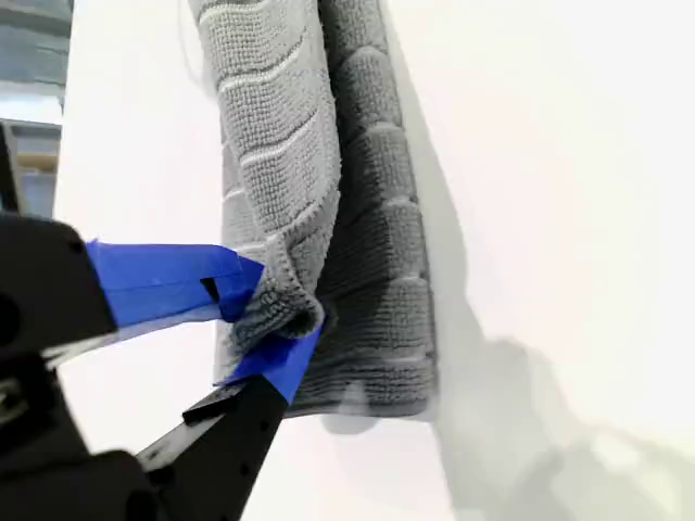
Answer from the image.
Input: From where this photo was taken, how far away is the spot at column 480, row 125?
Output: 6.0 inches
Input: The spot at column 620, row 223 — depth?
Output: 4.9 inches
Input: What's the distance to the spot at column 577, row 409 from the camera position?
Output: 5.2 inches
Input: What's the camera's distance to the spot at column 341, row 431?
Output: 8.1 inches
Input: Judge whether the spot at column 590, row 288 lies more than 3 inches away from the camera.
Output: yes
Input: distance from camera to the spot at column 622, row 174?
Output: 4.8 inches
